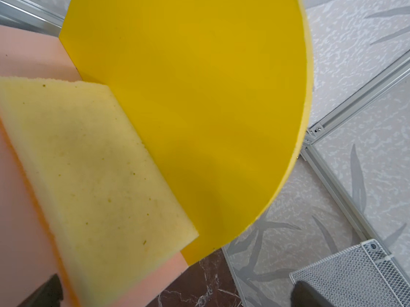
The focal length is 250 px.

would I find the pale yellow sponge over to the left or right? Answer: left
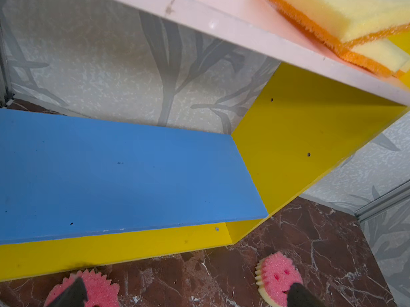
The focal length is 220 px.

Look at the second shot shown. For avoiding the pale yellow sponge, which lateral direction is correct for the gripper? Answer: left
